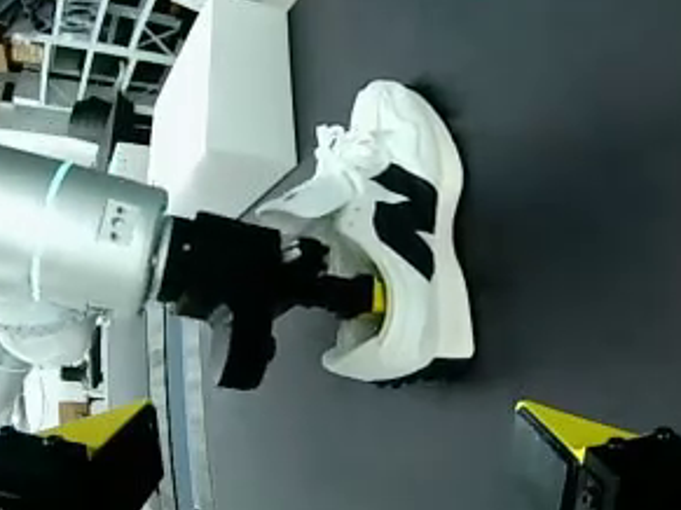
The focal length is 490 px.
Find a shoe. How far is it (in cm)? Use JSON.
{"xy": [382, 195], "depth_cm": 40.0}
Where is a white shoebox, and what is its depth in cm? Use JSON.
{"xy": [221, 125], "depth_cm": 64.7}
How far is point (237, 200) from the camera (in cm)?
79.8
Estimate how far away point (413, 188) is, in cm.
41.3
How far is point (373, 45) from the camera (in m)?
0.571
